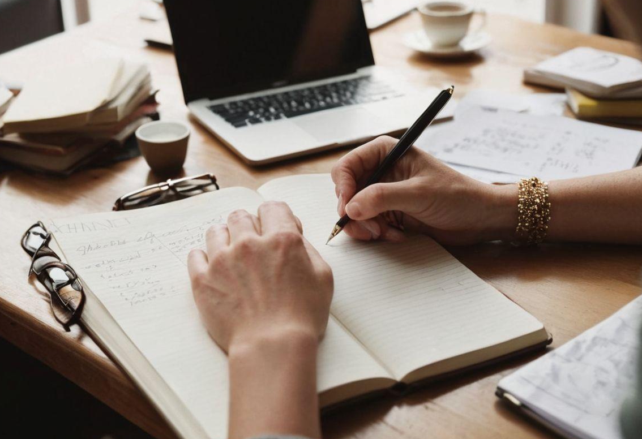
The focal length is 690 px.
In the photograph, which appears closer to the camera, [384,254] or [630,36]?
[630,36]

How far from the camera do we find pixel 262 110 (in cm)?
123

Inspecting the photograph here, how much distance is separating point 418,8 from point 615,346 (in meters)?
1.11

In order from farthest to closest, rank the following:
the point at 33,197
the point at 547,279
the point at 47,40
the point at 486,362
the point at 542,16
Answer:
the point at 542,16
the point at 47,40
the point at 33,197
the point at 547,279
the point at 486,362

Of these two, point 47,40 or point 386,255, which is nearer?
point 386,255

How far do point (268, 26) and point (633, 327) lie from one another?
2.86ft

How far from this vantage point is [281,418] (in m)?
0.57

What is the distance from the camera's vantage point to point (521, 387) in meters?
0.62

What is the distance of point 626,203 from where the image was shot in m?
0.88

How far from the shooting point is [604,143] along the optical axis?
112 cm

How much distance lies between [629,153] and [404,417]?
0.68 meters

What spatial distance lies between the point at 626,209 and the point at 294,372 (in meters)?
0.52

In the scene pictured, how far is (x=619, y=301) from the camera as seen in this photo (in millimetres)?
776

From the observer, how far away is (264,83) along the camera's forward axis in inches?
51.2

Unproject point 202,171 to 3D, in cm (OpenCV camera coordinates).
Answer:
(-19, -8, 108)

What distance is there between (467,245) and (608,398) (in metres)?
0.31

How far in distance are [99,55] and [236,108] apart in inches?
17.8

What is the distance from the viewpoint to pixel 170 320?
2.30 feet

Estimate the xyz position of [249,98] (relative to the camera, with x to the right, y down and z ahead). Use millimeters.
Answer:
(-131, -223, 1269)

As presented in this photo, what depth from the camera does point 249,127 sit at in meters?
1.18

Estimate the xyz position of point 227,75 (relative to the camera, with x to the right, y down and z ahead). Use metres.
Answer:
(-0.17, -0.27, 1.27)

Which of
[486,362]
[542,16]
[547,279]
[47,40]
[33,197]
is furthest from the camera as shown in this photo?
[542,16]

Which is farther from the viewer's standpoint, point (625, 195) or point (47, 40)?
point (47, 40)
